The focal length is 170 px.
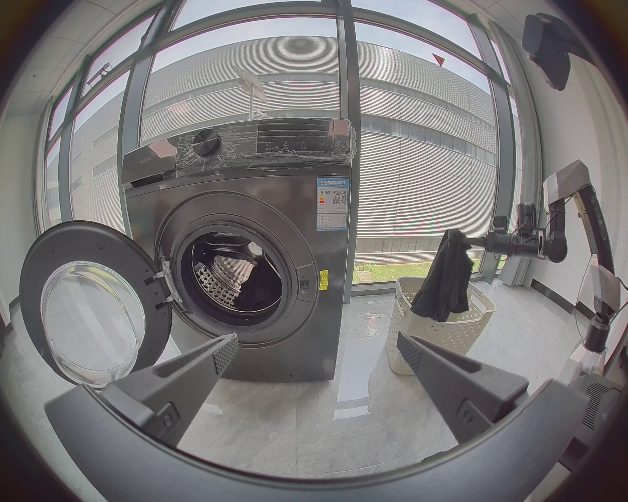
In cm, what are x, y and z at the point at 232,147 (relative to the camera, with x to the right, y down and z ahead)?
(-16.1, -20.8, 28.8)

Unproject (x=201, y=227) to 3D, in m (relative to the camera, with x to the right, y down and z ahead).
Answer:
(-0.259, -0.054, 0.350)

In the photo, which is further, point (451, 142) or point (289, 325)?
point (451, 142)

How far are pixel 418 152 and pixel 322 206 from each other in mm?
984

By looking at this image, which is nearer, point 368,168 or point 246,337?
point 246,337

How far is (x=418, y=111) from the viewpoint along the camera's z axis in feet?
2.53

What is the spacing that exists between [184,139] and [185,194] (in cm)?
12.7

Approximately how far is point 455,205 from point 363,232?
761 millimetres

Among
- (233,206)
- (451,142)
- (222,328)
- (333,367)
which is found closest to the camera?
(233,206)

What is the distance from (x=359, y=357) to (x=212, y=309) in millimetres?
647

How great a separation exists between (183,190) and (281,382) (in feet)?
2.34

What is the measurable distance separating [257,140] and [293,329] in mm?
476

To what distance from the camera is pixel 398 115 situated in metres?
0.78

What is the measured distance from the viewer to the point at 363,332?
2.720ft

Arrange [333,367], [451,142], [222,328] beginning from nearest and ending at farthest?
[222,328], [333,367], [451,142]

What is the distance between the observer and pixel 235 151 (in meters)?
0.29

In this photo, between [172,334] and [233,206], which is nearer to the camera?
[233,206]

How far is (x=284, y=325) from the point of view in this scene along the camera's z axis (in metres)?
0.45

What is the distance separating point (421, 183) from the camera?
937mm

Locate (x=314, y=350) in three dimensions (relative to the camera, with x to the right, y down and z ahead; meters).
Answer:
(0.004, 0.315, 0.494)

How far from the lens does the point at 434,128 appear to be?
80.8 cm

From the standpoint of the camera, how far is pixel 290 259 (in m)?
0.39

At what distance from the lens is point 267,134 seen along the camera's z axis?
0.29 metres
